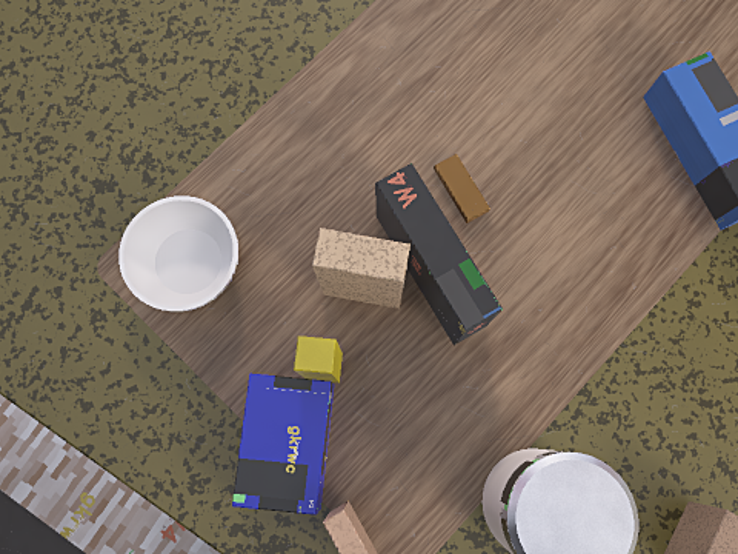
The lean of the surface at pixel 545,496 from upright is 90 deg.
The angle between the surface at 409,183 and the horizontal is 0 deg.
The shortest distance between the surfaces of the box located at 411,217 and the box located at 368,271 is 0.2 in.
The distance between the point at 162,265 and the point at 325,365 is 6.7 in.
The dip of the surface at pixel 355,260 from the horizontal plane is 0 deg.
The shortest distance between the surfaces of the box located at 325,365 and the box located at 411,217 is 2.9 in.
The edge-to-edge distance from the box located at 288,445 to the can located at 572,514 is 4.4 in.
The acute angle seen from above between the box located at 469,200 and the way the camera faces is 25 deg.
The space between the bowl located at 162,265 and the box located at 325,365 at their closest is 2.8 in.
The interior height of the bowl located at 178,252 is 1.0 in.
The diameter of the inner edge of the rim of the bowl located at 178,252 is 3.1 in.
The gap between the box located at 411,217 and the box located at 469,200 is 1.1 in.
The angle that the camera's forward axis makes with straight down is 12 deg.
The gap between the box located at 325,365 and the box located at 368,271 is 1.6 in.
